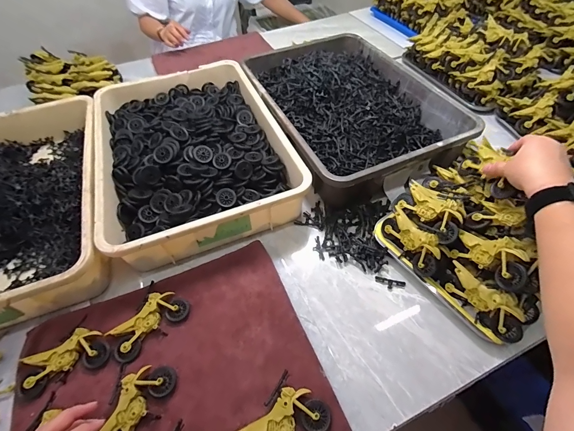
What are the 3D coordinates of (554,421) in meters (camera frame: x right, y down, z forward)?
(0.232, 0.179, 0.259)

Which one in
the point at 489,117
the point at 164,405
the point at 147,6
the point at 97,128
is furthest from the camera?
the point at 147,6

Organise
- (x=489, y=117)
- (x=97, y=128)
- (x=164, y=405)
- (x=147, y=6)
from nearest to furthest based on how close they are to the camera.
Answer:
(x=164, y=405) < (x=97, y=128) < (x=489, y=117) < (x=147, y=6)

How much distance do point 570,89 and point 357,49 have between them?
1.661 ft

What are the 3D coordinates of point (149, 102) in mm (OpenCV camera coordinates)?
(-351, -286, 757)

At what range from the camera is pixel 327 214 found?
1.890 feet

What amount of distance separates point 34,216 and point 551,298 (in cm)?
78.4

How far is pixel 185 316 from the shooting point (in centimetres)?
46.8

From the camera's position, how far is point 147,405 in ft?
1.311

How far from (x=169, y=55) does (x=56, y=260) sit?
80.6 cm

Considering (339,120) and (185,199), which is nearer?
(185,199)

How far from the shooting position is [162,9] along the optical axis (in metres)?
1.075

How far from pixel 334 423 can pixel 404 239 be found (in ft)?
0.943

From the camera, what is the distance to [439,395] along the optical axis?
0.401 meters

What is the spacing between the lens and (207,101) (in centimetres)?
77.6

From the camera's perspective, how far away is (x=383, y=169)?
0.532m

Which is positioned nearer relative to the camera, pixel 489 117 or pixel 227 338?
pixel 227 338

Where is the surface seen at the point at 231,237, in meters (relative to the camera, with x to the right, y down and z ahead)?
(-0.102, 0.040, 0.543)

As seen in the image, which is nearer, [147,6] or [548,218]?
[548,218]

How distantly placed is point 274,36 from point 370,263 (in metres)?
0.985

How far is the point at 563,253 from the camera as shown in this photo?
0.299 metres

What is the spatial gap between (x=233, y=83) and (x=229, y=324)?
63.2 centimetres

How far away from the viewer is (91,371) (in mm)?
426
